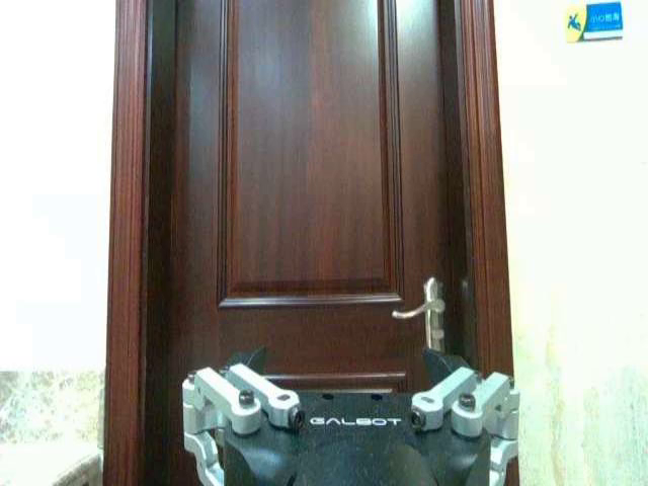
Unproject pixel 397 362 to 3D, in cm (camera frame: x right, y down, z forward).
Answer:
(16.0, 20.9, 78.2)

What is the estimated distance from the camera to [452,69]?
30.91 inches

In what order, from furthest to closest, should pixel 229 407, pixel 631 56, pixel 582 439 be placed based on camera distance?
pixel 631 56, pixel 582 439, pixel 229 407

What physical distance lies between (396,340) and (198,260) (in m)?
0.505

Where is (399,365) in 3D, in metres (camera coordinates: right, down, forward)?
(0.164, 0.213, 0.781)

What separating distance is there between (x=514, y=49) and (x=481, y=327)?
476 millimetres

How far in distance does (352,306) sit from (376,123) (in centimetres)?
35.2

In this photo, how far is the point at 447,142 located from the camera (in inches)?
32.02

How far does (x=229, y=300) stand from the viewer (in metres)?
0.803

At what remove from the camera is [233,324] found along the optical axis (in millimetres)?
797

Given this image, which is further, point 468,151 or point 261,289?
point 261,289

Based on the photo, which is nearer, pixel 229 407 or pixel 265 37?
pixel 229 407

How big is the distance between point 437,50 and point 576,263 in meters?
0.496

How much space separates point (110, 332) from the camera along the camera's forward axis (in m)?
0.689

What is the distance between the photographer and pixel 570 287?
69.1cm

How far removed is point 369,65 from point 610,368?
742mm

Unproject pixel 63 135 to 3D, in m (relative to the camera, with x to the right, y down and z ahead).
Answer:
(-0.618, -0.191, 0.753)

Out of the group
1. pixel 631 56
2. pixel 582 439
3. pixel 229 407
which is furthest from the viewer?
pixel 631 56

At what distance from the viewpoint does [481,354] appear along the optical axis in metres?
0.670

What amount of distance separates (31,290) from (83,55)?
421mm

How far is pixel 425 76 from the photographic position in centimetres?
84.0

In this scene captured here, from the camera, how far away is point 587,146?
0.715 metres

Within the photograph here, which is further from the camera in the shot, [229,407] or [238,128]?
[238,128]
